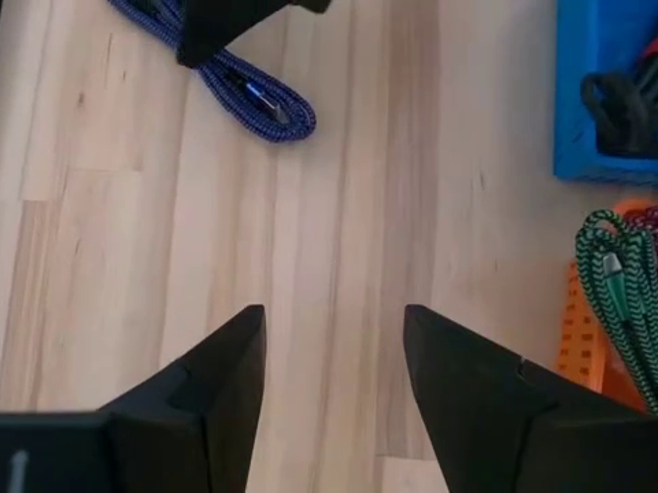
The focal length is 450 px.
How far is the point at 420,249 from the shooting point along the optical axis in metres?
0.238

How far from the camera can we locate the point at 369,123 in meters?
0.251

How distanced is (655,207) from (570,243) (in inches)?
2.60

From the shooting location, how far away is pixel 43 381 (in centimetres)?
23.0

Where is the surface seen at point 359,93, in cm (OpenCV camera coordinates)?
(1.7, -8.7, 25.4)

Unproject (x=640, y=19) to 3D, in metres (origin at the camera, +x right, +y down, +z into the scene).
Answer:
(0.171, -0.125, 0.256)

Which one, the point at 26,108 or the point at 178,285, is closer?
the point at 178,285

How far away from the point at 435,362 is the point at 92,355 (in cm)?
21.1

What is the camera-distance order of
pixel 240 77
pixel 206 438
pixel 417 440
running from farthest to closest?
pixel 240 77, pixel 417 440, pixel 206 438

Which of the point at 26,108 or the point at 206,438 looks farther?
the point at 26,108

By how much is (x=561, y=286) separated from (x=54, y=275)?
0.898 ft

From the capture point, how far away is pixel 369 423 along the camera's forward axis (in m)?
0.223

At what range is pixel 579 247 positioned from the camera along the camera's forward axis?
164 mm

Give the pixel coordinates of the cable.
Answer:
[247,89]

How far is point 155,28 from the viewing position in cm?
26.0

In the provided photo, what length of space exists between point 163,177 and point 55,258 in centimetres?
7.7

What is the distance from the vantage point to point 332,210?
9.55 inches

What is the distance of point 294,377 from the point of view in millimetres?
227
